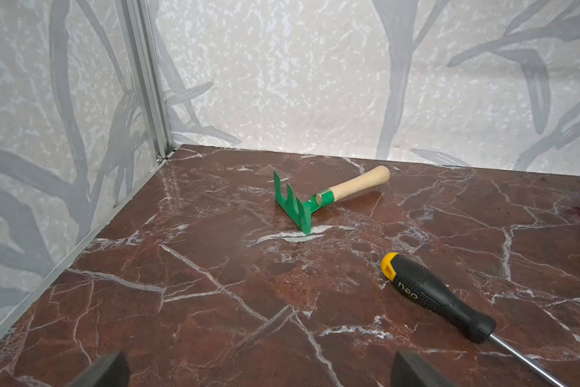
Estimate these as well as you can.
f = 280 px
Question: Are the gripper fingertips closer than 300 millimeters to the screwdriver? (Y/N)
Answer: Y.

